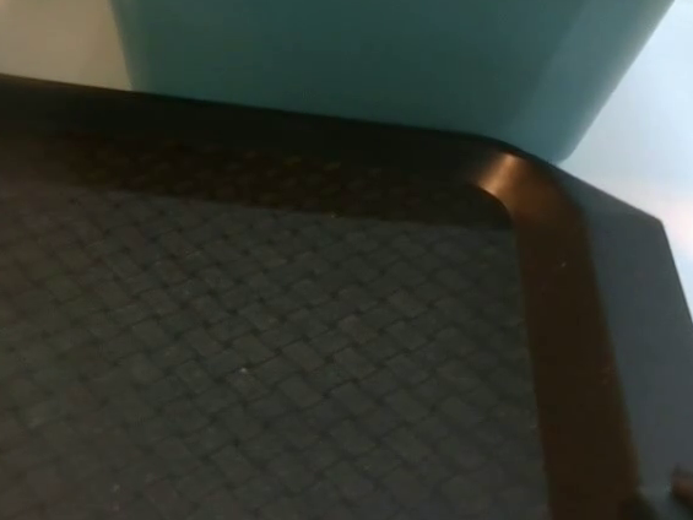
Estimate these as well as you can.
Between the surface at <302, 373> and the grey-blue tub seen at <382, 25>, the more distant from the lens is the grey-blue tub seen at <382, 25>.
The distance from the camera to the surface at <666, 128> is 18.0 inches.
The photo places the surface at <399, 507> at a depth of 11.2 inches.
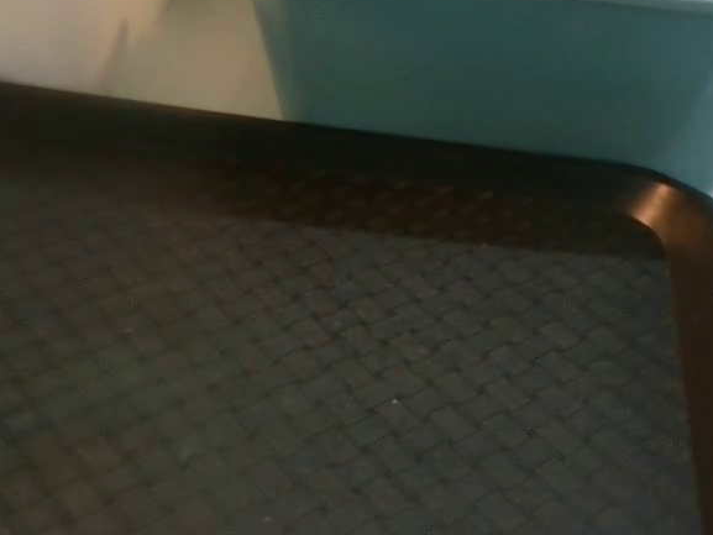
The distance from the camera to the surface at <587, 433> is 12.2 inches.
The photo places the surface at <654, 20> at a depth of 13.7 inches.
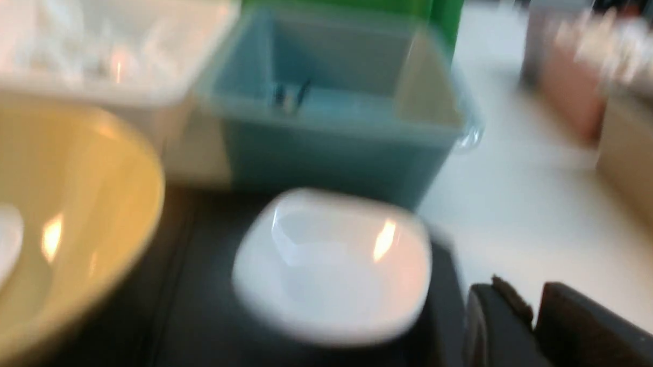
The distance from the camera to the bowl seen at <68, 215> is 13.3 inches.
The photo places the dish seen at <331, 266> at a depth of 14.4 inches.
